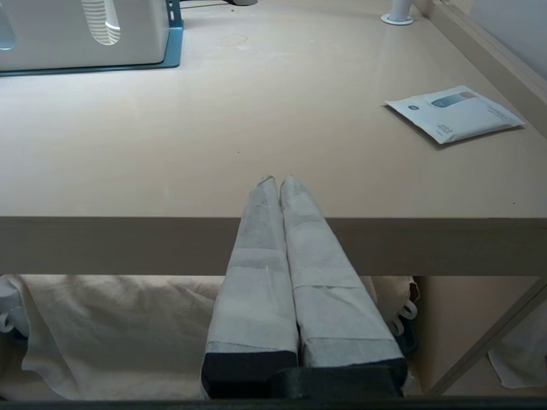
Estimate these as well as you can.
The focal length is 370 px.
- the table seen at (109, 160) ↔ point (443, 44) distance (centimetres): 54.2
- point (102, 217) ↔ point (28, 226) distance (centimetres): 7.3
- point (111, 94) ↔ point (316, 170) distance (centimetres): 29.0
- point (498, 368) ↔ point (80, 385) distance (centimetres): 80.5
- the table seen at (109, 160) camera depth (centimetres): 37.1
- camera depth of point (102, 217) (centimetres): 31.5
- farthest of point (498, 368) and point (443, 44): point (498, 368)
